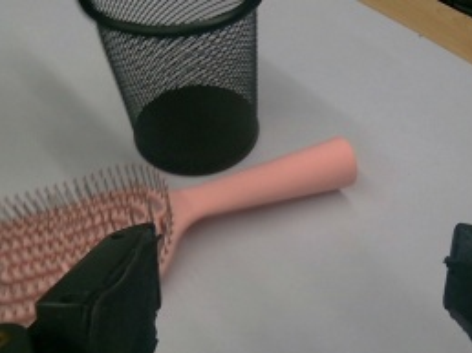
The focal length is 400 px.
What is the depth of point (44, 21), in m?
0.334
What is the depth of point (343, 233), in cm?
22.5
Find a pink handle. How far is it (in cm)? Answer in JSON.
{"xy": [319, 169], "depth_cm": 22.0}
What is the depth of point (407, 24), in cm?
37.3
